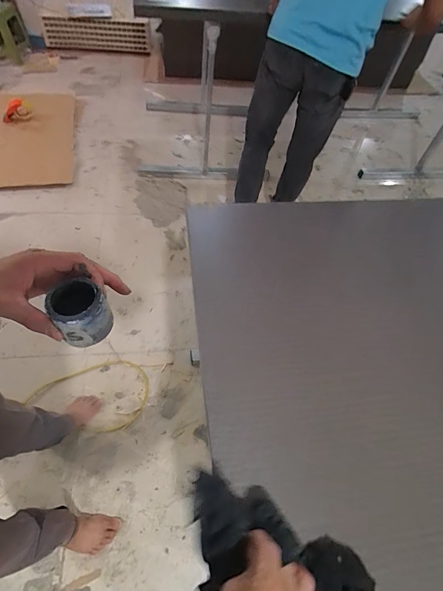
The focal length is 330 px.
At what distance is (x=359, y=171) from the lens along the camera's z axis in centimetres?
215.3

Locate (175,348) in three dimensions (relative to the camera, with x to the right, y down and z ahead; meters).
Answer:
(-0.194, 0.224, 1.402)

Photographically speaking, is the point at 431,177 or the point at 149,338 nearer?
the point at 149,338

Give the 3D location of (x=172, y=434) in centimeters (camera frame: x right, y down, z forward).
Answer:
(-18.2, 51.5, 122.5)

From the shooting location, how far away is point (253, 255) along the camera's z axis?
806 mm

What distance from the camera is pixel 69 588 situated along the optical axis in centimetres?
97.9

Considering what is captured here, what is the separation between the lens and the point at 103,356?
137.9 centimetres

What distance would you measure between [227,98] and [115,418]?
2.227 m

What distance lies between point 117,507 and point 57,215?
1.454 metres

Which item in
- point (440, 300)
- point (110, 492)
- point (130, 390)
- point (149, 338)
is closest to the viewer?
point (440, 300)

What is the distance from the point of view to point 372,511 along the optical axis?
1.793 ft

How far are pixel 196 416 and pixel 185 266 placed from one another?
70.5 centimetres

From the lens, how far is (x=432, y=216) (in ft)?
2.834

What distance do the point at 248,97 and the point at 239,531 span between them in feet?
8.030

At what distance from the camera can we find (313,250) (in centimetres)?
76.8

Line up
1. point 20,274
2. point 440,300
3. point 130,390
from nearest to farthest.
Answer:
point 20,274 → point 440,300 → point 130,390

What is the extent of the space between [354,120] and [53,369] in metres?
2.572

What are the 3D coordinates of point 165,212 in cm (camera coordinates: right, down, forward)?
(-31.0, -46.0, 181.6)

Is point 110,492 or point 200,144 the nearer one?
point 110,492

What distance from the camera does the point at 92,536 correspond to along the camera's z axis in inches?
40.30

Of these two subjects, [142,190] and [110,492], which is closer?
[110,492]

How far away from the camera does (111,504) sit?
109.9cm

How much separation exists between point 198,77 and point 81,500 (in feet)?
8.277
